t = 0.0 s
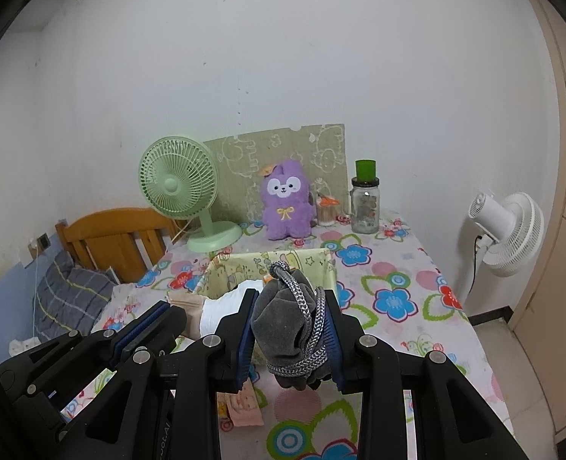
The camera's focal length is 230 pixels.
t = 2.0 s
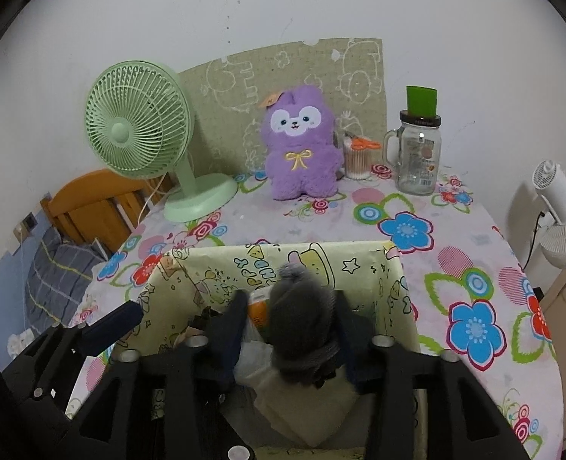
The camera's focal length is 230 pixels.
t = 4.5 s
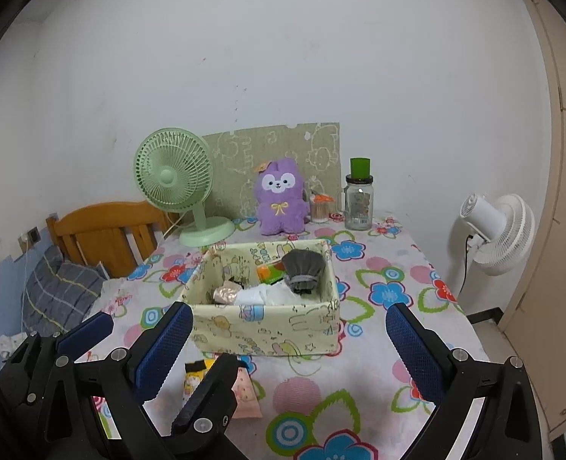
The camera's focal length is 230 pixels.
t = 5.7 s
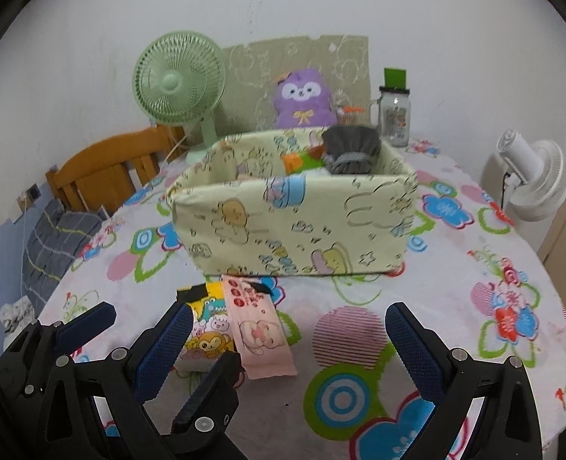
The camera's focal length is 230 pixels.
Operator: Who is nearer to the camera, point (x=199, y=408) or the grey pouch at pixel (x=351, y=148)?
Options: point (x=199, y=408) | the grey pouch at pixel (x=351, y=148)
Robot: point (x=199, y=408)
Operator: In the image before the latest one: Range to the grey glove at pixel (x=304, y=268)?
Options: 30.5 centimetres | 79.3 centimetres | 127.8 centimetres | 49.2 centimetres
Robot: 30.5 centimetres
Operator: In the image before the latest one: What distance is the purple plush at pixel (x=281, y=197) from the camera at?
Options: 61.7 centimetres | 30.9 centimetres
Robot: 61.7 centimetres
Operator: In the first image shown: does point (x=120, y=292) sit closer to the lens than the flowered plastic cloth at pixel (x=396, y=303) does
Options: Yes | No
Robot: No
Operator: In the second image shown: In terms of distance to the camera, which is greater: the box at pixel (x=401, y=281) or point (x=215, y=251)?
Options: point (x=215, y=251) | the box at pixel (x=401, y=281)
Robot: point (x=215, y=251)
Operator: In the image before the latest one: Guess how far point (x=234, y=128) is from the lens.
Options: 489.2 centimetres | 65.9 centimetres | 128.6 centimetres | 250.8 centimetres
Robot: 65.9 centimetres
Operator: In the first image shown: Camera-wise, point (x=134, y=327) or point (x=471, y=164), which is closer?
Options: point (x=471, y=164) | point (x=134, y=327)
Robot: point (x=134, y=327)
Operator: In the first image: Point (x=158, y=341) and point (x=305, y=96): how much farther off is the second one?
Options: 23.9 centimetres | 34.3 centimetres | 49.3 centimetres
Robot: 49.3 centimetres
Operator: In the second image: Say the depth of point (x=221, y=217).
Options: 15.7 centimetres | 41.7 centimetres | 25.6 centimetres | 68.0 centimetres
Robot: 41.7 centimetres
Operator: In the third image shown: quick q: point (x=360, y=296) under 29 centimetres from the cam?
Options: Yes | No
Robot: No
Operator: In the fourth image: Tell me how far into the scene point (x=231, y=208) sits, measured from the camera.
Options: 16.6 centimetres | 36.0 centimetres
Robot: 16.6 centimetres
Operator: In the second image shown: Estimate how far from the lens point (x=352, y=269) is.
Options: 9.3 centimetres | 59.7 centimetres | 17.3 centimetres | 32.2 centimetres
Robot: 17.3 centimetres
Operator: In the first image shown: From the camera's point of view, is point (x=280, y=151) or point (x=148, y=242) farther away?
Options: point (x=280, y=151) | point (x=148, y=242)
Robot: point (x=148, y=242)
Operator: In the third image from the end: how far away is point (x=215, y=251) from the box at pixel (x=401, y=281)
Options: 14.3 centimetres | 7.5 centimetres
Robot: 14.3 centimetres
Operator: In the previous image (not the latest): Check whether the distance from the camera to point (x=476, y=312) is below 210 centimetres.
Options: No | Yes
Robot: Yes
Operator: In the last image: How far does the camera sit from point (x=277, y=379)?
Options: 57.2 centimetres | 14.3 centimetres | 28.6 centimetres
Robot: 14.3 centimetres
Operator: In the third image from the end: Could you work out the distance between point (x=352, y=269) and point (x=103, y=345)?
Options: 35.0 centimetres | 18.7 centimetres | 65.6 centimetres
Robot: 18.7 centimetres
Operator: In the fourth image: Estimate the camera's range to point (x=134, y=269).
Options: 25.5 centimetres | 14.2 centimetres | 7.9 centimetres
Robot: 25.5 centimetres
